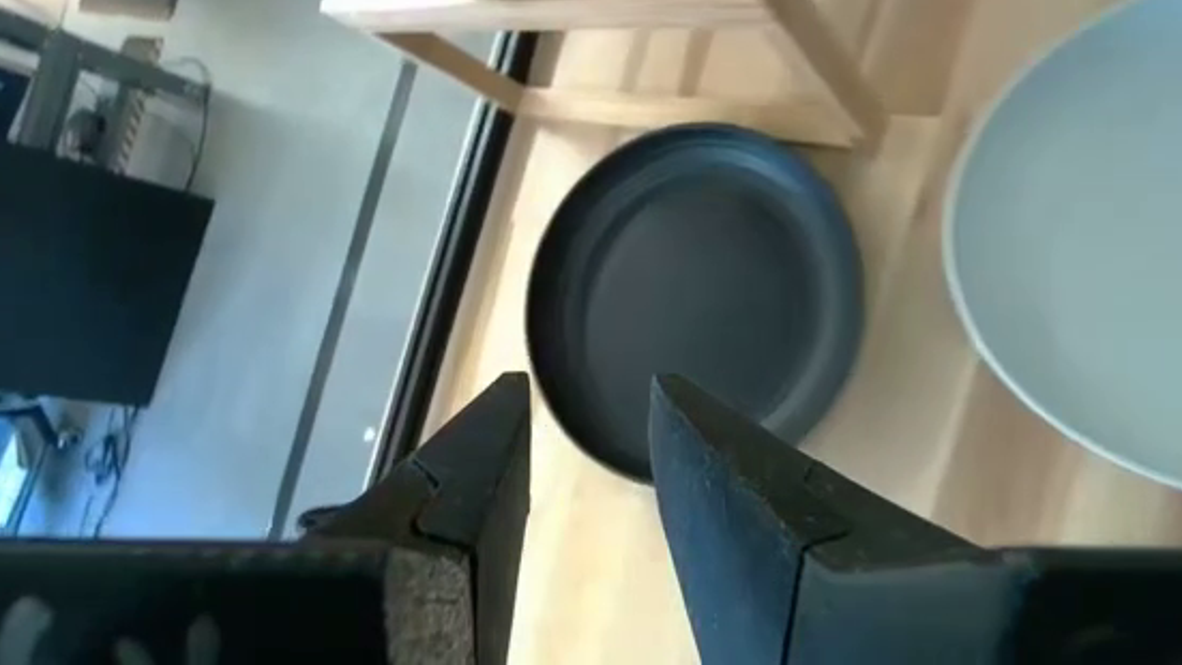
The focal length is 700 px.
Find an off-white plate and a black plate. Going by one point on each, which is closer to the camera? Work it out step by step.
Off-white plate: at (1080, 217), depth ≈ 28.5 cm
Black plate: at (698, 277), depth ≈ 38.8 cm
Comparison: 28.5 < 38.8
Answer: off-white plate
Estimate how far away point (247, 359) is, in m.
2.282
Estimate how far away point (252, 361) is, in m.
2.260
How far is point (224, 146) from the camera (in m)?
2.667
